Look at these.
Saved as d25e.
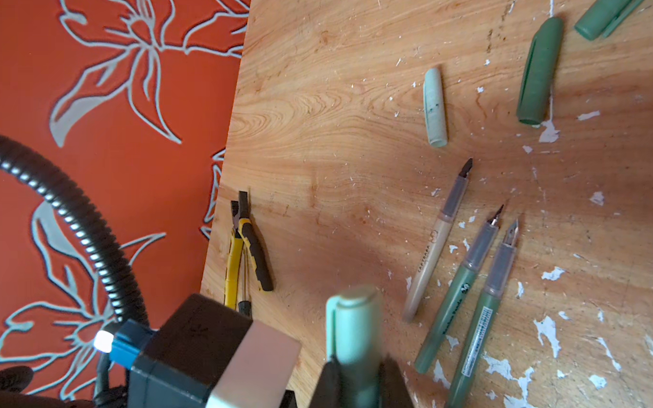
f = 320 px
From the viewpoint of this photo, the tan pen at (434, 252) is 22.4 cm away.
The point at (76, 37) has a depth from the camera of 54.2 cm.
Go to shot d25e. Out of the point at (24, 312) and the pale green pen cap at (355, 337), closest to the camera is the pale green pen cap at (355, 337).
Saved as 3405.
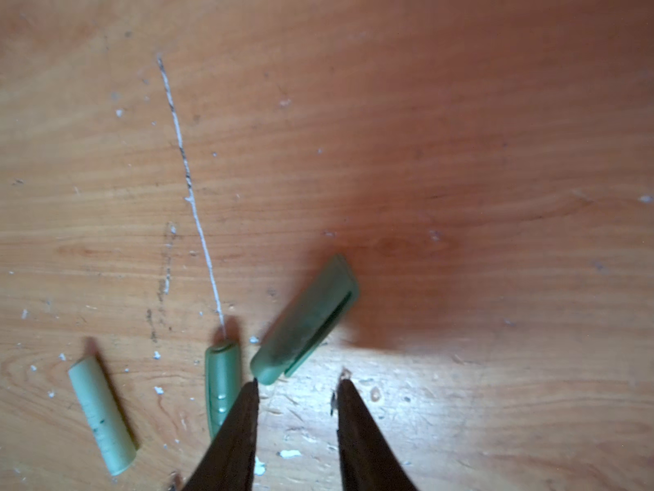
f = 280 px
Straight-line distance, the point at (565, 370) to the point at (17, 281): 26.0 cm.
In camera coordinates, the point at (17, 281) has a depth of 13.8 cm.
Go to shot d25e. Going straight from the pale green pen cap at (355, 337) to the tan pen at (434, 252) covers 15.5 cm.
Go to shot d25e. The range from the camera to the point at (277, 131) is 46.8 cm.
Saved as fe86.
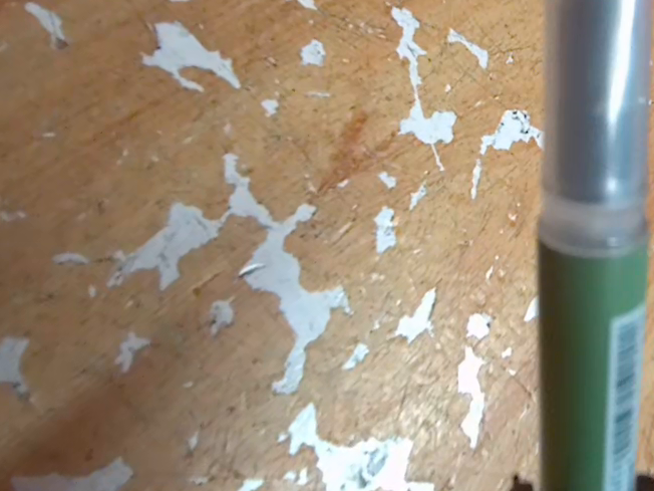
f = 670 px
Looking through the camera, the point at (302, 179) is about 16.9 cm away.
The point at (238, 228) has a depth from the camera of 16.3 cm.
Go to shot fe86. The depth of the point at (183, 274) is 15.9 cm.
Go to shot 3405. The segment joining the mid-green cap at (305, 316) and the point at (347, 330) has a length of 2.0 cm.
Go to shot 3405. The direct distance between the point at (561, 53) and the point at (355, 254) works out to 8.4 cm.
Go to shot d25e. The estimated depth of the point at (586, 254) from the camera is 15.7 cm.
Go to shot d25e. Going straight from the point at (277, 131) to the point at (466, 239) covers 32.5 cm.
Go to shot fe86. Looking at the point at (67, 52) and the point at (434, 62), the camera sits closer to the point at (67, 52).
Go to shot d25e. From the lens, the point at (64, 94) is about 54.3 cm away.
